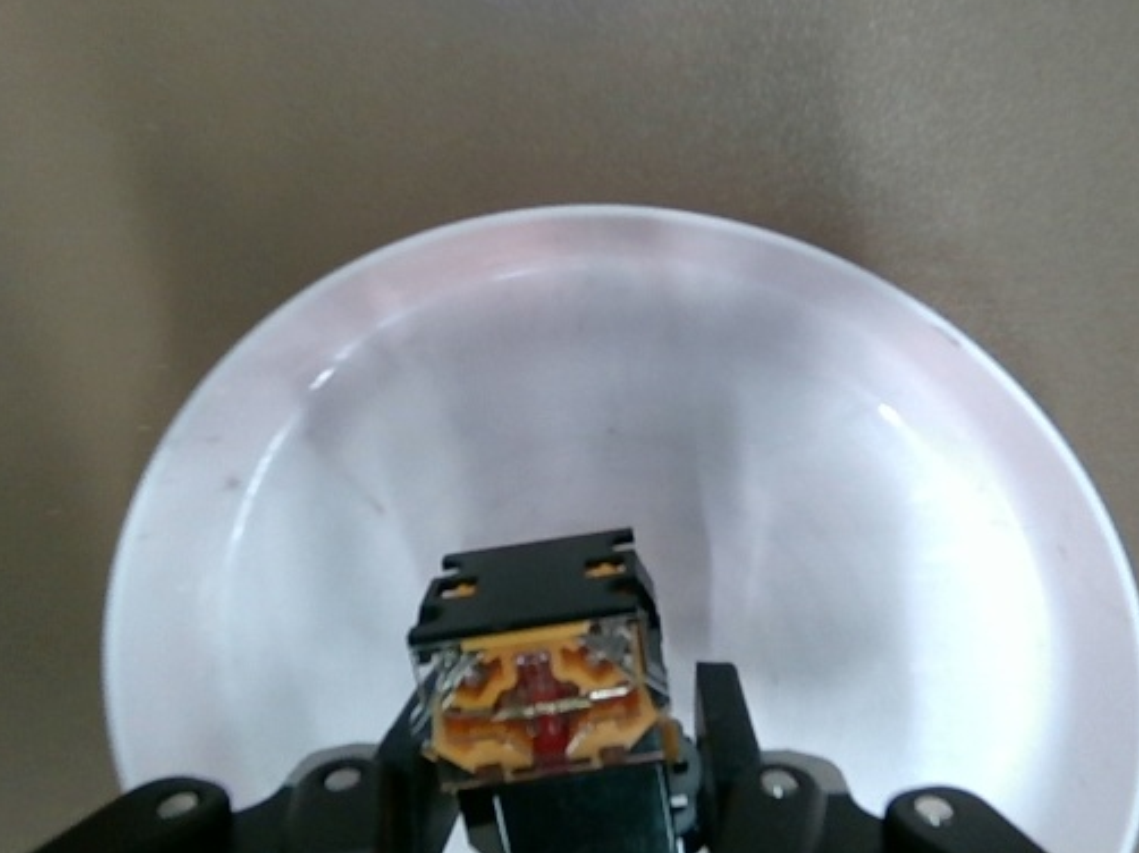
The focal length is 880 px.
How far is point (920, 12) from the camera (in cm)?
14.7
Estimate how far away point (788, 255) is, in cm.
14.1
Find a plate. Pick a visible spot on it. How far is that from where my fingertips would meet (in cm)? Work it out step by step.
Where the fingertips would meet: pixel (589, 713), depth ~ 16.4 cm
Plate: pixel (861, 513), depth ~ 15.9 cm
Ahead = object depth - fingertip depth = 15.9 - 16.4 = -0.5 cm
Right of the fingertips ~ 4.9 cm
Down from the fingertips ~ -3.8 cm
Total distance = sqrt(ahead**2 + right**2 + down**2) = sqrt((-0.5)**2 + 4.9**2 + (-3.8)**2) = 6.2 cm
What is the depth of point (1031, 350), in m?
0.156
